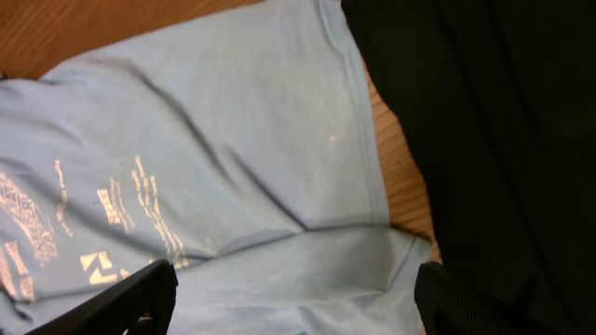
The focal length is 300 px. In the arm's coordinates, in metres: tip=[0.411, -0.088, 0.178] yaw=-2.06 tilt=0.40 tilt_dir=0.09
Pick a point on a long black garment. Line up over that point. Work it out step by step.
Long black garment: at (480, 65)
Where the gripper would land: (342, 185)
Error right in the image ≈ 0.100 m
Error up in the image ≈ 0.096 m
Image right, in the arm's axes = (cos(yaw), sin(yaw)) = (cos(-2.06), sin(-2.06)) = (-0.470, -0.883)
Image up, in the arm's axes = (-sin(yaw), cos(yaw)) = (0.883, -0.470)
Move = error right * image right + error up * image up = 0.100 * (-0.470, -0.883) + 0.096 * (0.883, -0.470) = (0.038, -0.133) m
Target = tip + move = (0.411, -0.088) + (0.038, -0.133) = (0.449, -0.221) m
Distance to move = sqrt(0.038^2 + (-0.133)^2) = 0.138 m
Lined up before the move (within 0.02 m)? 0.138 >= 0.02, so no
